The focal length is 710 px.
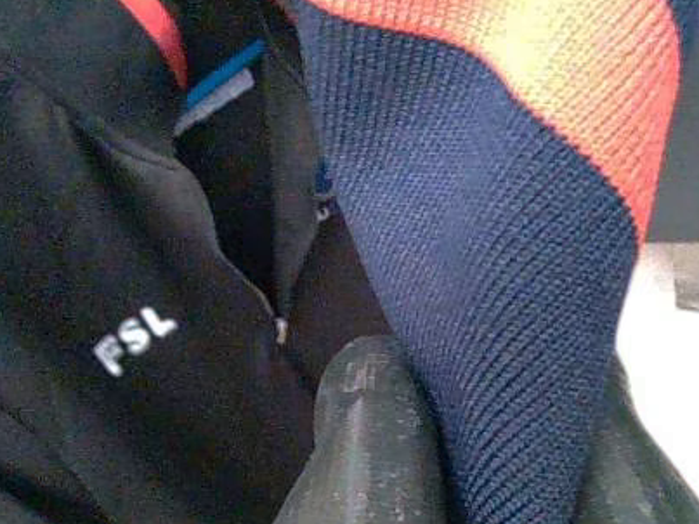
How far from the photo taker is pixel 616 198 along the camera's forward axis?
0.061 m

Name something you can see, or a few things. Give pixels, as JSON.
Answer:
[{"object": "black FSL jacket", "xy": [82, 321]}]

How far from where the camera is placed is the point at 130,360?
375mm

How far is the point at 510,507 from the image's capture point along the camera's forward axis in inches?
2.31

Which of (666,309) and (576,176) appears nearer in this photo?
(576,176)

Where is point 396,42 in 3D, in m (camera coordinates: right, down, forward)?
(0.005, -0.021, 0.070)

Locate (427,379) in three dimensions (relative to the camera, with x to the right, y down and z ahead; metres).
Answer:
(0.008, 0.012, 0.071)

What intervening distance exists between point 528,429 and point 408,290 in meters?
0.020

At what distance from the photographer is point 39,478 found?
1.205ft

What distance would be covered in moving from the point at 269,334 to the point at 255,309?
19 mm

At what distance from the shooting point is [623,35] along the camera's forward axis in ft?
0.197

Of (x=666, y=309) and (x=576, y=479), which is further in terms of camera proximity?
(x=666, y=309)

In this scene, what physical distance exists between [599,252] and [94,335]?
33.9 cm

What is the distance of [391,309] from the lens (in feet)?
0.248

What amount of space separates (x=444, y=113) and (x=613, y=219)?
2.0 cm

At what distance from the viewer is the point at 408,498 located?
0.192 feet

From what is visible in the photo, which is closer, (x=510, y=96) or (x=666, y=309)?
(x=510, y=96)

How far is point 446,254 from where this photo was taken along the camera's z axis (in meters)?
0.068
